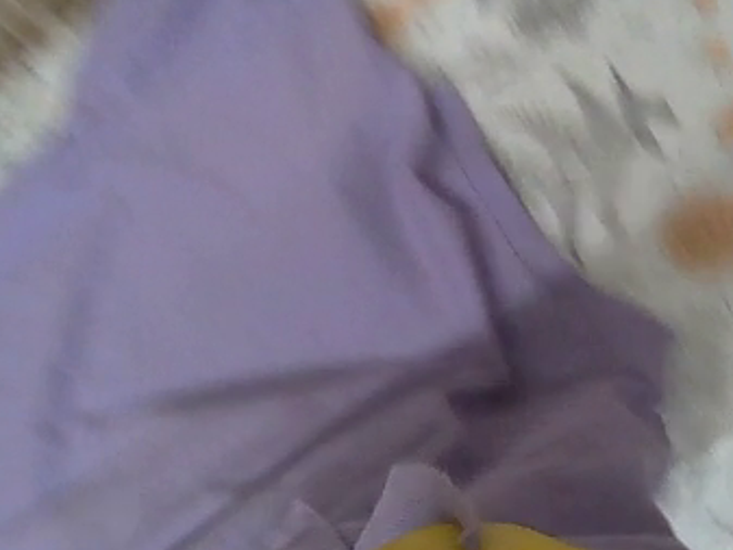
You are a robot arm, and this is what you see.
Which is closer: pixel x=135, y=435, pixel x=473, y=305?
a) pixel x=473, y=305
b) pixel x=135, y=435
a)
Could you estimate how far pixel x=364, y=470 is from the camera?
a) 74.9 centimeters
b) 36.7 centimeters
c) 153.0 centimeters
b)
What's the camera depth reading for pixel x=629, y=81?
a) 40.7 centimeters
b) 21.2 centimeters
a)
